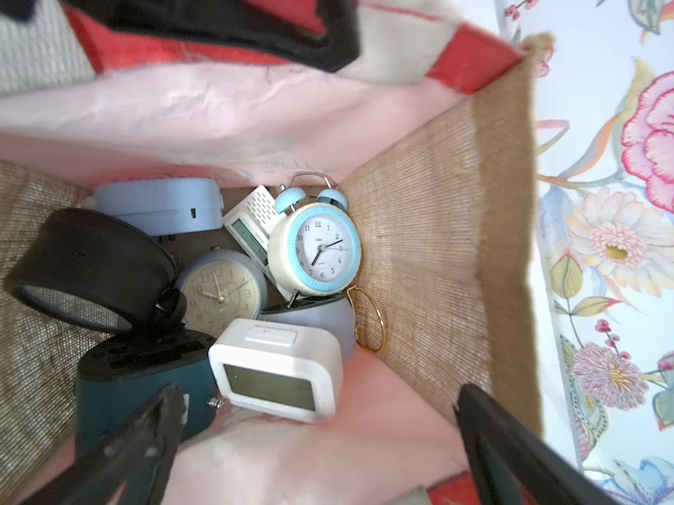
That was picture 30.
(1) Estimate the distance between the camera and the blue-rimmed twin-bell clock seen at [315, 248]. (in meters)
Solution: 0.264
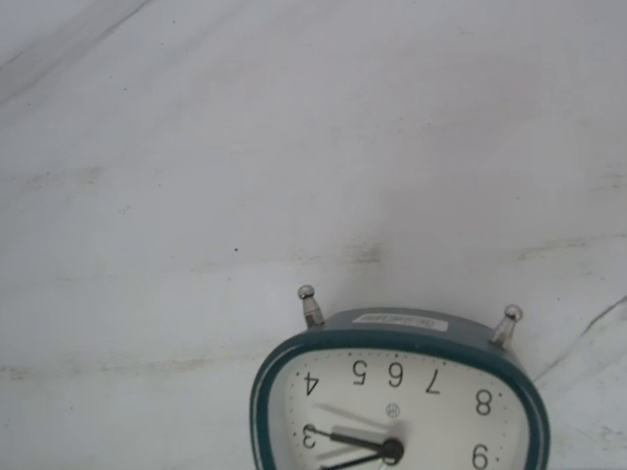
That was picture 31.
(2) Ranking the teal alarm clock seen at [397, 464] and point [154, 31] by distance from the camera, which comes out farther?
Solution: point [154, 31]
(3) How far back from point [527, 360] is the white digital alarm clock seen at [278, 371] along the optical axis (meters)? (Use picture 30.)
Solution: 0.043
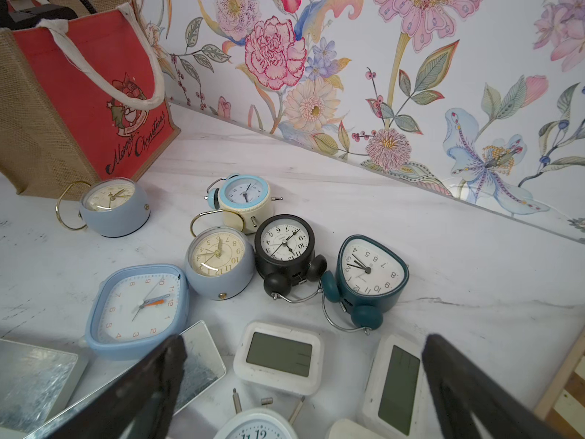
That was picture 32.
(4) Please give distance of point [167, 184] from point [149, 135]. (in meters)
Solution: 0.114
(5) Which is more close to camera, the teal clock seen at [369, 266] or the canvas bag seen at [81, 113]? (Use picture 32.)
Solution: teal clock
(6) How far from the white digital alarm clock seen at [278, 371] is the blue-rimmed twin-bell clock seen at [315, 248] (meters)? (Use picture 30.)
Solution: 0.120
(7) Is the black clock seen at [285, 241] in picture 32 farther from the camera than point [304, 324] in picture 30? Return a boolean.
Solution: true
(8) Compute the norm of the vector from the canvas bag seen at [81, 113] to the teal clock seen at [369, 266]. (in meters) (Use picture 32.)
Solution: 0.454
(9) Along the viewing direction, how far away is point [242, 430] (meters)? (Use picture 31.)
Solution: 0.184
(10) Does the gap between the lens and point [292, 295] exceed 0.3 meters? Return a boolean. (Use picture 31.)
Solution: false
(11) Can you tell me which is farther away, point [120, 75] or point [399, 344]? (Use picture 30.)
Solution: point [399, 344]
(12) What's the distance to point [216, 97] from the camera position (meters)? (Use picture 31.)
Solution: 0.210
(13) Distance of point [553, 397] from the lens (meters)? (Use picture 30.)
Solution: 0.455
